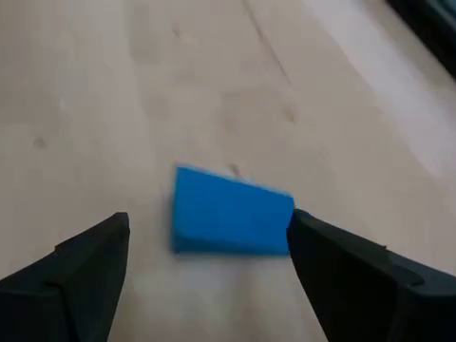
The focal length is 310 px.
* **remaining stroke from the jaw tips to the blue block at pixel (230, 213):** 1.6 cm
* **sideways offset of the blue block at pixel (230, 213) from fingertips:** 0.9 cm right
